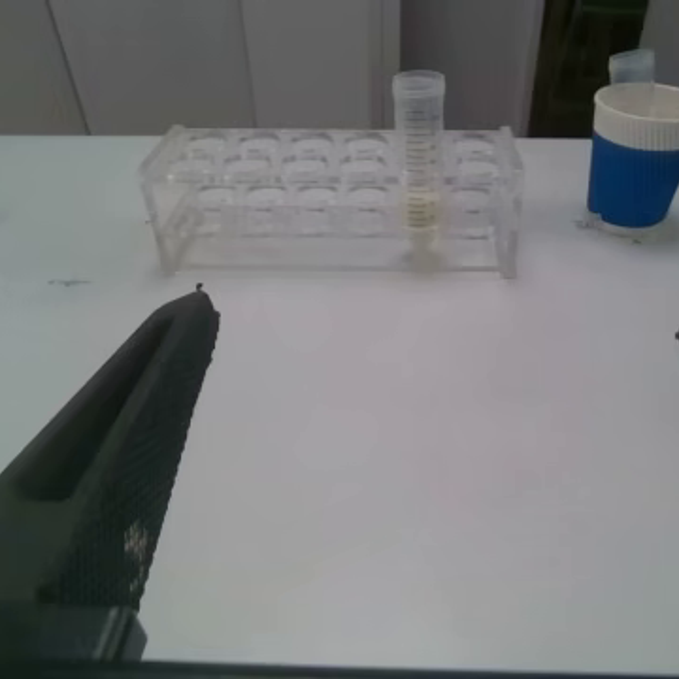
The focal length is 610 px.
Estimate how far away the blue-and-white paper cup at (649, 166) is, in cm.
43.3
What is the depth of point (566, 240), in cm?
45.0
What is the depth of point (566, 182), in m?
0.53
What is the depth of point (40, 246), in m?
0.45
